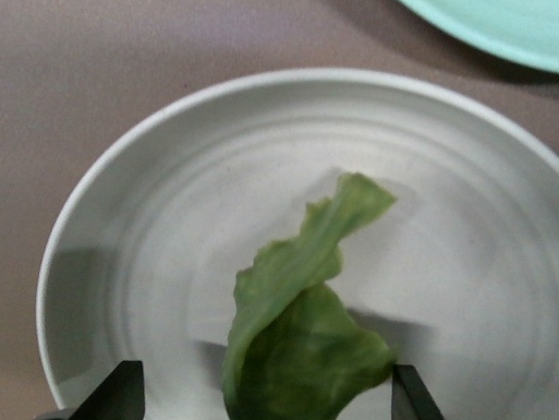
point 192,48 depth from viewpoint	0.14 m.
beige plate (x, y)	488,286
lettuce visible	Yes.
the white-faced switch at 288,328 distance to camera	Not in the image.
